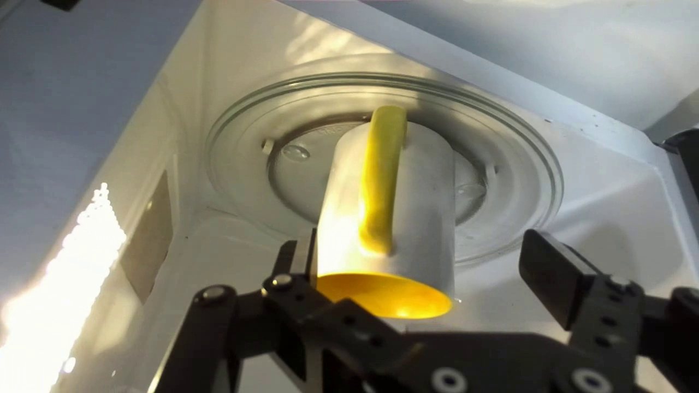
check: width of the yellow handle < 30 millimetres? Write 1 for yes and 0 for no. 1
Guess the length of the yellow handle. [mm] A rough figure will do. 73 millimetres
